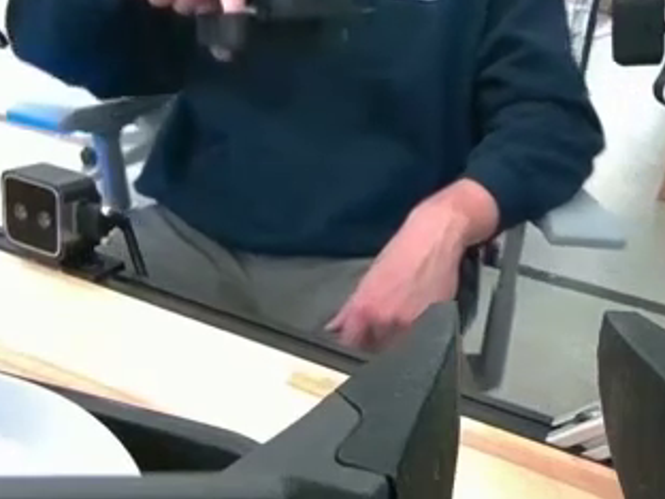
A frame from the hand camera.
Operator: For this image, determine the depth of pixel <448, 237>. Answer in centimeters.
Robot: Looks like 65.5 cm.
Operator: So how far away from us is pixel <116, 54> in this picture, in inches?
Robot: About 31.0 in from the camera.
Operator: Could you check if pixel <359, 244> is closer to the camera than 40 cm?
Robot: no
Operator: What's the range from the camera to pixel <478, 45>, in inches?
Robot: Close to 29.3 in.
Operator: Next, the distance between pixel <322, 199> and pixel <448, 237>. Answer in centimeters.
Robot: approx 18.6 cm
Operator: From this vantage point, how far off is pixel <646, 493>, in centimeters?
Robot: Close to 7.9 cm.
